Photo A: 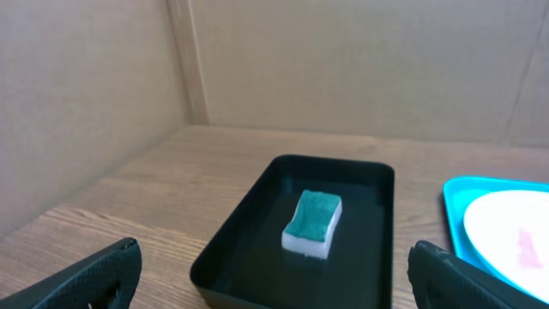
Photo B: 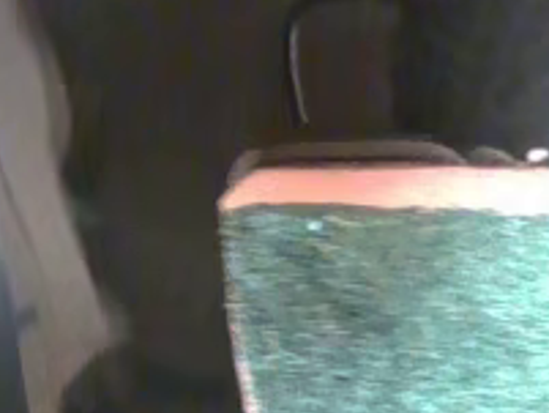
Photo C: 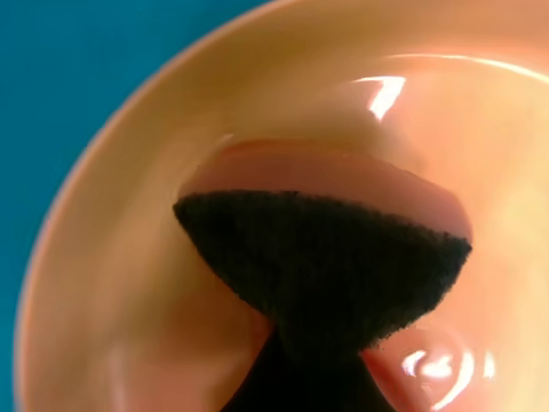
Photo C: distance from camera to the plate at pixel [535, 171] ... 9.3 centimetres
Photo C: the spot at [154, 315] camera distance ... 10.7 centimetres
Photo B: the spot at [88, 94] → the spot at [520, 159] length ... 6.5 centimetres
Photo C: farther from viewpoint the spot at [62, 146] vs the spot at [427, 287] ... The spot at [62, 146]
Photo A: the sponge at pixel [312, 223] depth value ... 33.4 centimetres
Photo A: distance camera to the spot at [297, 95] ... 63.8 centimetres
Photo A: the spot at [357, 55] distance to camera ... 55.4 centimetres
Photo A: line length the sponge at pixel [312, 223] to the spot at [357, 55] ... 37.3 centimetres
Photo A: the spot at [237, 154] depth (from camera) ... 59.4 centimetres
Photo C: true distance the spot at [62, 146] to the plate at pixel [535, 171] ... 12.5 centimetres
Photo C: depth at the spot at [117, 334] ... 10.6 centimetres
